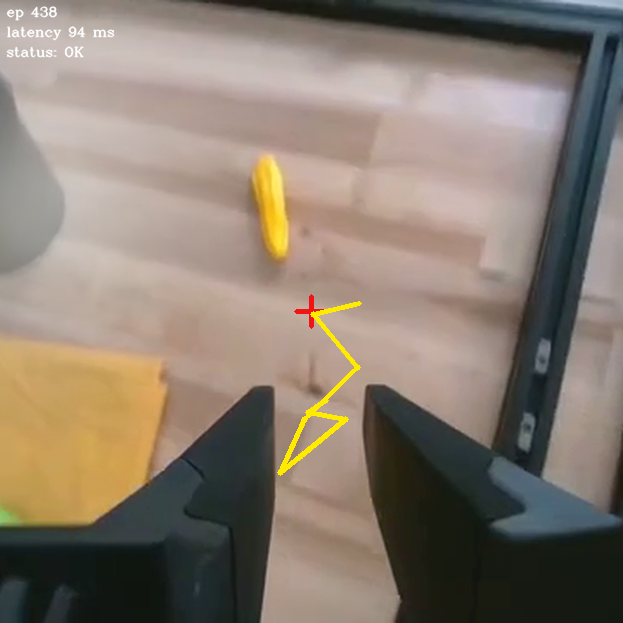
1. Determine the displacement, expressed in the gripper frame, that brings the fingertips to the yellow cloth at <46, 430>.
left: 135mm, down: 110mm, forward: 166mm
